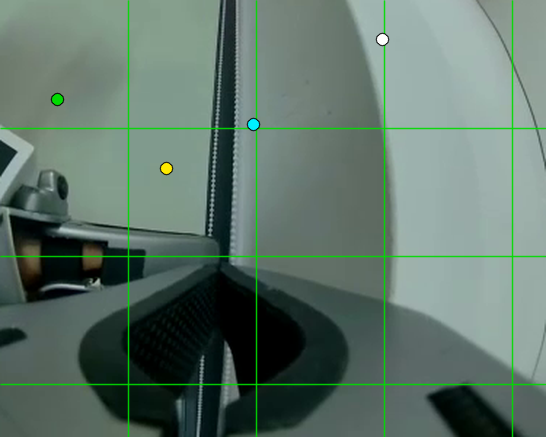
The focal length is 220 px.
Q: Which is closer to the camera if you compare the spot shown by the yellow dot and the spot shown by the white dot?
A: Closer: the spot shown by the white dot
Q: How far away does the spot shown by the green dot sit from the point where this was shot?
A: 0.158 m from the camera.
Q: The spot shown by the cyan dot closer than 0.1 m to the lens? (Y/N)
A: N
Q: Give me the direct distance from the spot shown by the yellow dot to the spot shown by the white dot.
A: Approximately 0.233 m.
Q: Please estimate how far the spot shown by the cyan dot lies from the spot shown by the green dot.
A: 0.250 m
